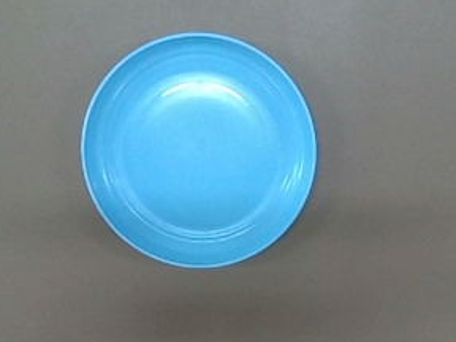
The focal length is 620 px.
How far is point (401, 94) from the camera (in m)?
0.526
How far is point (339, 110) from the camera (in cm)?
53.0
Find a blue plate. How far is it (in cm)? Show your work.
Pixel: (200, 144)
Edges: (81, 150), (315, 150)
Size in pixels = 315 - 81 = 234 px
True size ≈ 19.8 cm
Distance from the camera = focal length · true size / size in pixels = 620 · 19.8 / 234 = 52.5 cm
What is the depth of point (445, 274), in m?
0.561
